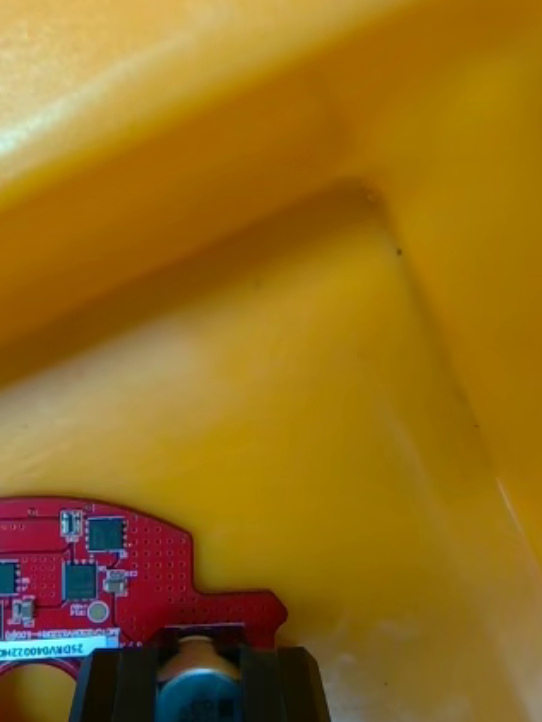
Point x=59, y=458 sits 113 millimetres from the camera.
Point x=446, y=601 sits 120 millimetres from the camera.
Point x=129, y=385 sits 112 millimetres from the camera.
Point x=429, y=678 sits 121 millimetres from the camera.
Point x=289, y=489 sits 116 millimetres from the camera.
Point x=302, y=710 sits 92 millimetres from the camera.
